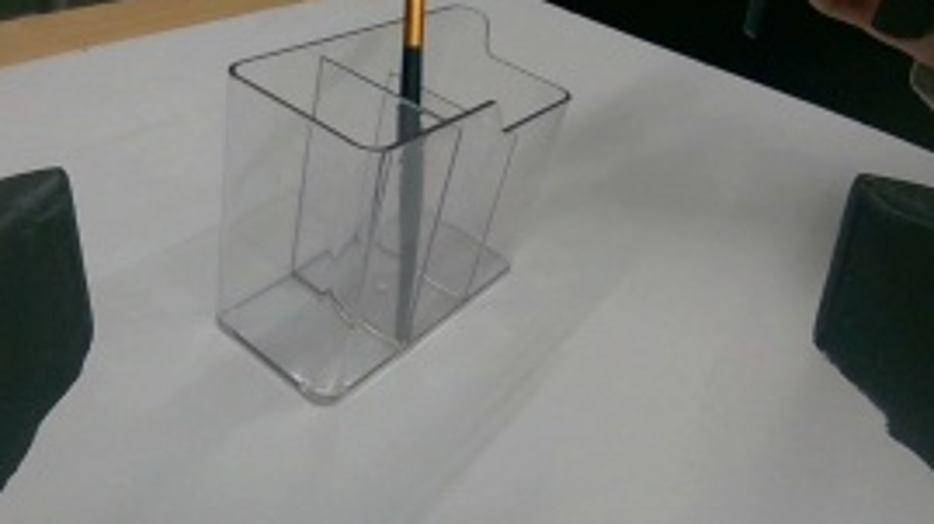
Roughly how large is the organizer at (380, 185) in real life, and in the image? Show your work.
Physical span ~ 12.6 cm
Edge pixels: (384, 362), (401, 26)
Span in the image = sqrt((401 - 384)**2 + (362 - 26)**2) = 336 px
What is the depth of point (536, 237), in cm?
36.8
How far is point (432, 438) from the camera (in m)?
0.254
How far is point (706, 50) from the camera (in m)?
0.937
